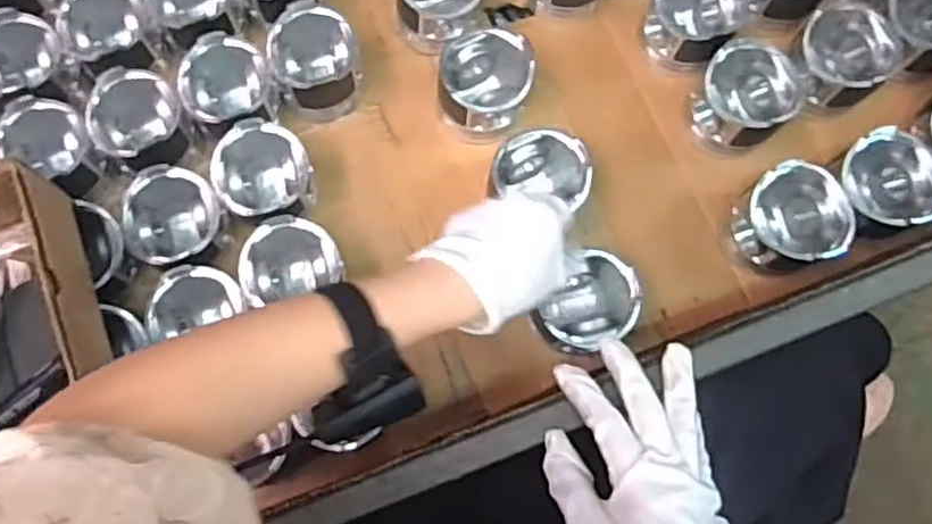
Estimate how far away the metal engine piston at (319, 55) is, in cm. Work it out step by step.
Edge pixels: (313, 4), (313, 121)
Actual size ≈ 11.2 cm
Size in pixels = 121 - 4 = 117 px
Focal length ≈ 740 px
Depth = focal length * actual size / size in pixels = 740 * 11.2 / 117 = 70.8 cm
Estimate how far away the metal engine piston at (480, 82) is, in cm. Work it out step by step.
Edge pixels: (486, 26), (486, 137)
Actual size ≈ 10.4 cm
Size in pixels = 137 - 26 = 111 px
Depth = focal length * actual size / size in pixels = 740 * 10.4 / 111 = 69.3 cm
